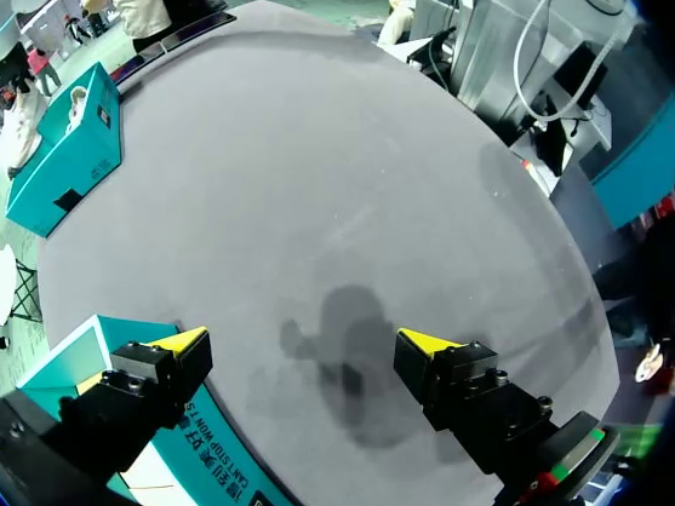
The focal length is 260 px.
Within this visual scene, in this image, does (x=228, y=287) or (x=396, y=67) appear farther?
(x=396, y=67)

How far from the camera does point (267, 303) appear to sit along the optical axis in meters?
0.29

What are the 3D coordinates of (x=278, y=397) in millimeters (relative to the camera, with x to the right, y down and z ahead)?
(-66, 171, 261)

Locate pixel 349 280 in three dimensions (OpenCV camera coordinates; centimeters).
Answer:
(1.4, 3.2, 30.4)

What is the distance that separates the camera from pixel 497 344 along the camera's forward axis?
284 millimetres

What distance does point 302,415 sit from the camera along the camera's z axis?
10.10 inches

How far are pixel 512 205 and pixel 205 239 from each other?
467 mm

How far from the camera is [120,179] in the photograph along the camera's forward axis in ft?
1.11

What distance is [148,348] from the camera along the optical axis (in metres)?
0.07

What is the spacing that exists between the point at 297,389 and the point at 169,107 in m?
0.57

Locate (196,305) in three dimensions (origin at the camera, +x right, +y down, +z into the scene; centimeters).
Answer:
(-17.7, 6.9, 28.7)

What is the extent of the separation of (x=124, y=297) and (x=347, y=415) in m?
0.35

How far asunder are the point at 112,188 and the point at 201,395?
0.41 meters

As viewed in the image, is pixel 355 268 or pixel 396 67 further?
pixel 396 67

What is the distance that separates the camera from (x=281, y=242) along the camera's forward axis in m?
0.31

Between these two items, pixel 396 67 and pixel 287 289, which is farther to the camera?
pixel 396 67

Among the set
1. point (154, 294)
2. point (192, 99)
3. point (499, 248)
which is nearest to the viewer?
point (154, 294)

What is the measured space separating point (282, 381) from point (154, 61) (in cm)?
91.2

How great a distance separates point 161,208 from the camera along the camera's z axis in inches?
12.70

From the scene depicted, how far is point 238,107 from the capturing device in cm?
38.3

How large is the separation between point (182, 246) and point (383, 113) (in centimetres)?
37.9

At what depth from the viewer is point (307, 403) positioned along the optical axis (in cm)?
26.1

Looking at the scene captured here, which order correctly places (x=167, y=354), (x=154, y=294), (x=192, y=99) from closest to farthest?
(x=167, y=354)
(x=154, y=294)
(x=192, y=99)
